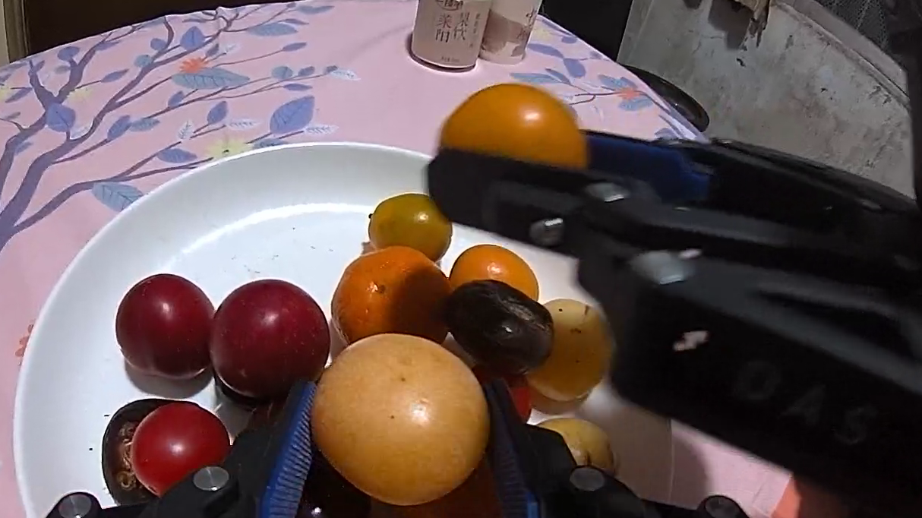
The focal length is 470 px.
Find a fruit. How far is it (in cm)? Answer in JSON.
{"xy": [398, 407], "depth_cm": 10.0}
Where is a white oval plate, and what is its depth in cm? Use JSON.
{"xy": [284, 212], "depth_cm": 23.1}
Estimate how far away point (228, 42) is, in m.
0.382
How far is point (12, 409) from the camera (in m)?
0.150
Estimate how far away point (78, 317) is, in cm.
16.0
